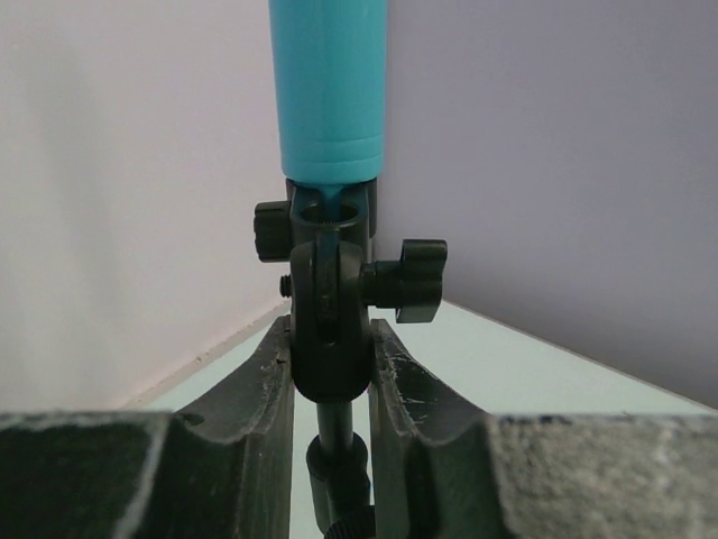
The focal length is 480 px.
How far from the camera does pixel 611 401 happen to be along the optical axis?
49.6 cm

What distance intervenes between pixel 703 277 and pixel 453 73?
13.53 inches

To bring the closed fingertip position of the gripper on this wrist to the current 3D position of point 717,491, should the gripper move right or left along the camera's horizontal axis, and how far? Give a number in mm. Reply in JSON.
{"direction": "right", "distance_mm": 30}

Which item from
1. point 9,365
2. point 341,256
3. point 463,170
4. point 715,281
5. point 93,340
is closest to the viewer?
point 341,256

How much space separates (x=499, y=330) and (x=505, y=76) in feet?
0.956

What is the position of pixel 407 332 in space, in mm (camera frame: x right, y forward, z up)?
(59, 588, -77)

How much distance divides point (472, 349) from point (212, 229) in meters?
0.324

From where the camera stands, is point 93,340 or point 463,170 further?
point 463,170

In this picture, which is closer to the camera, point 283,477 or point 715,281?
point 283,477

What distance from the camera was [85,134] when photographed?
0.387 meters

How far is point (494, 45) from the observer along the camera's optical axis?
0.528 meters

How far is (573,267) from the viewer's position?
574 millimetres

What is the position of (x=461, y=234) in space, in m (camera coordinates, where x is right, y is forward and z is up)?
(0.137, 0.654, 0.047)

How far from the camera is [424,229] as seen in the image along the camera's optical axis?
2.265 ft

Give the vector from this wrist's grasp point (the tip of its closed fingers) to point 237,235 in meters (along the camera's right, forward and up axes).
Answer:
(-0.135, 0.407, 0.059)

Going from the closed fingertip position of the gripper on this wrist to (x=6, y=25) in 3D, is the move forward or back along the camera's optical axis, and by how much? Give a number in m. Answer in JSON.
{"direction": "forward", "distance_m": 0.173}

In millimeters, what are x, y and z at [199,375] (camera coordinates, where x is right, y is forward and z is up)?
(-175, 523, -116)

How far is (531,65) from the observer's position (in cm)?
51.3

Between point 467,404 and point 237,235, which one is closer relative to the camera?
point 467,404

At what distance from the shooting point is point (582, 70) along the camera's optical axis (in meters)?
0.486

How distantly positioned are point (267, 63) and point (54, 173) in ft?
0.802

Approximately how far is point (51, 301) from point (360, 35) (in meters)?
0.402

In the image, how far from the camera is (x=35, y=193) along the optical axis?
37.0 cm

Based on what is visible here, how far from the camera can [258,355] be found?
4.40 inches

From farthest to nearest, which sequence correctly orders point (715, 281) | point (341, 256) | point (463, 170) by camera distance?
1. point (463, 170)
2. point (715, 281)
3. point (341, 256)

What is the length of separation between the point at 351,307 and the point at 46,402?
1.432 feet

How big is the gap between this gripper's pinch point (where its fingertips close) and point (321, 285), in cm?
3.4
